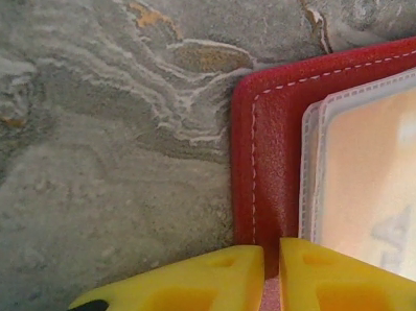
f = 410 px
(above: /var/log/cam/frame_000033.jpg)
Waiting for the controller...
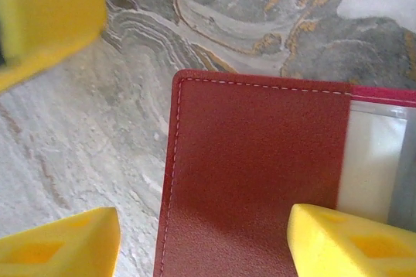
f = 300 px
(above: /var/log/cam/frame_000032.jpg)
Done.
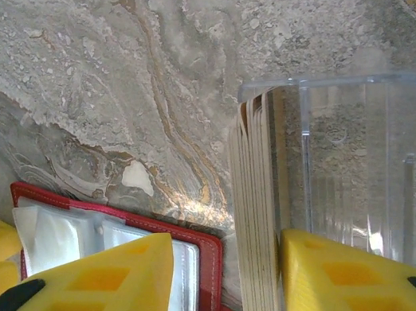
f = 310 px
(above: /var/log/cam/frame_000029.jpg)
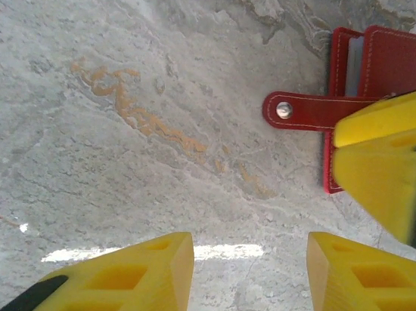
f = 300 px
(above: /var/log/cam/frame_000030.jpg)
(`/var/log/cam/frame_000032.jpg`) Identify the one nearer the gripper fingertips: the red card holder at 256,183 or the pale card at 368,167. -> The red card holder
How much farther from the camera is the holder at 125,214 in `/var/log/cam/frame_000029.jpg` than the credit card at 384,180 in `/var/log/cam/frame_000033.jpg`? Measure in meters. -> 0.077 m
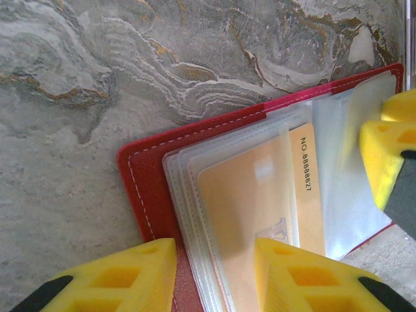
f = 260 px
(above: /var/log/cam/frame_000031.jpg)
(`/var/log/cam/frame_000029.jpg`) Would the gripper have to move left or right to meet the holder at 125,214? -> Left
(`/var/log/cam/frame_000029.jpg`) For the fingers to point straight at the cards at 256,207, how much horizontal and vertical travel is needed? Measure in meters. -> Right by 0.010 m, up by 0.009 m
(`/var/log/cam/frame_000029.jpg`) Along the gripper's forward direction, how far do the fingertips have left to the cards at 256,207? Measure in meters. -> 0.007 m
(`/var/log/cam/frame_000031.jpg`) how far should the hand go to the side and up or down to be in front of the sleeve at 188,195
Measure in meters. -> Left by 0.009 m, up by 0.020 m
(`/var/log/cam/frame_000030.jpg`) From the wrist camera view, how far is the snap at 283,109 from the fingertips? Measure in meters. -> 0.095 m
